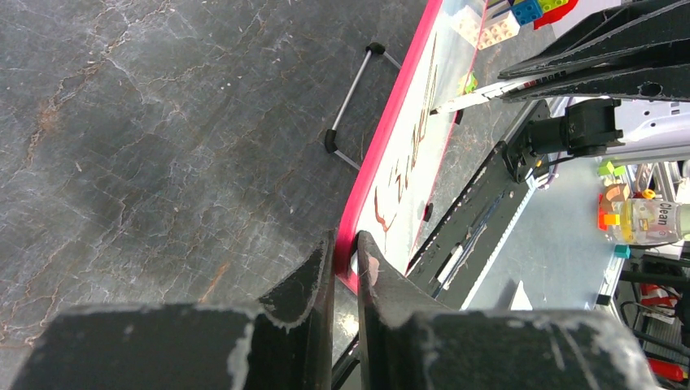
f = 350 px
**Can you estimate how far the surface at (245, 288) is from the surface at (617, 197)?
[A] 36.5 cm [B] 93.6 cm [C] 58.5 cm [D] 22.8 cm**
[B]

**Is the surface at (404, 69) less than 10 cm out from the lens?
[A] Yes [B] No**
[B]

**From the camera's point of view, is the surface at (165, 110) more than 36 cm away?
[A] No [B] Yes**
[A]

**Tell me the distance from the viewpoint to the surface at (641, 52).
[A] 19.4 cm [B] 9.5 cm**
[A]

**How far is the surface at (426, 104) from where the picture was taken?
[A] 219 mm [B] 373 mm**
[A]

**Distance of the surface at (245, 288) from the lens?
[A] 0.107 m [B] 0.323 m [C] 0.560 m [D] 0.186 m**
[B]

